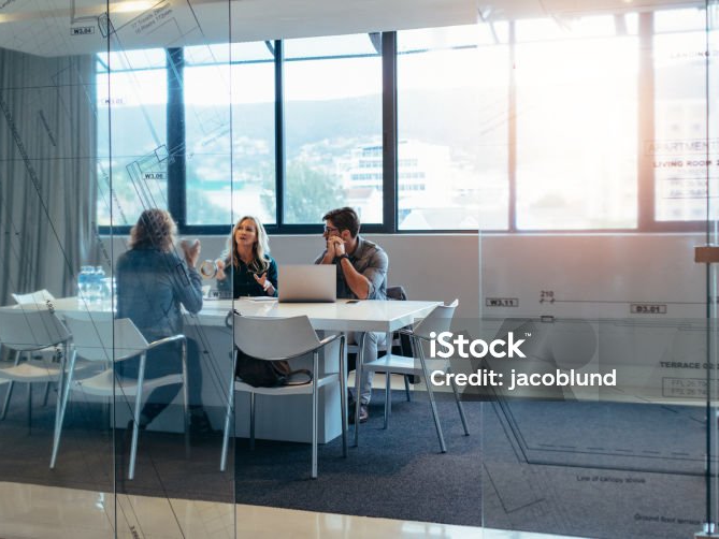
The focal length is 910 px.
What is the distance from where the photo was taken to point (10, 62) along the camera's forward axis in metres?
3.37

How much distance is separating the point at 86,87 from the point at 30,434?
52.4 inches

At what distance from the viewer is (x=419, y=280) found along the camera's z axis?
7.84m

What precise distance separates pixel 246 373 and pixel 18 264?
5.00 feet

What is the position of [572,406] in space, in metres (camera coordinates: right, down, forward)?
(0.76, 0.49, 3.33)

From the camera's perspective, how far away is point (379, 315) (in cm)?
471

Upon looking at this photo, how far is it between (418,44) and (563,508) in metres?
5.45

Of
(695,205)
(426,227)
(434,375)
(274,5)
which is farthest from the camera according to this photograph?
(426,227)

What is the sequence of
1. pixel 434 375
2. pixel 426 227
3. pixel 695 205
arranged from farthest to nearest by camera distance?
1. pixel 426 227
2. pixel 434 375
3. pixel 695 205

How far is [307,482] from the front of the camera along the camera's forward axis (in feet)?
14.5

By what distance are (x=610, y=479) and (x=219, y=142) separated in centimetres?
185

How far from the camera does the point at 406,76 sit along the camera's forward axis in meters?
8.03

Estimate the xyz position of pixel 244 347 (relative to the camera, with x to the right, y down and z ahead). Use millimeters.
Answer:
(-572, 387, 4505)

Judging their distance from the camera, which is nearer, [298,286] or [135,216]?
[135,216]

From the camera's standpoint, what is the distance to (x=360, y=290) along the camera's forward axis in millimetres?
5682

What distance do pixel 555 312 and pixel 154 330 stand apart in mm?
1449

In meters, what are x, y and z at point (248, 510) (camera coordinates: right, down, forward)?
(-0.49, 1.06, 3.99)

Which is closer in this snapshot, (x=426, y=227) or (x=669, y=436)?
(x=669, y=436)

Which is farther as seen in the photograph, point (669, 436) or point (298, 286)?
point (298, 286)

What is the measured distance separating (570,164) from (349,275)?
8.60 feet

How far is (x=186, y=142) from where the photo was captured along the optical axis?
3268mm

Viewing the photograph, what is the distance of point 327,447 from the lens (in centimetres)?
512

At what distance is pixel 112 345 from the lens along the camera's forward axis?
131 inches
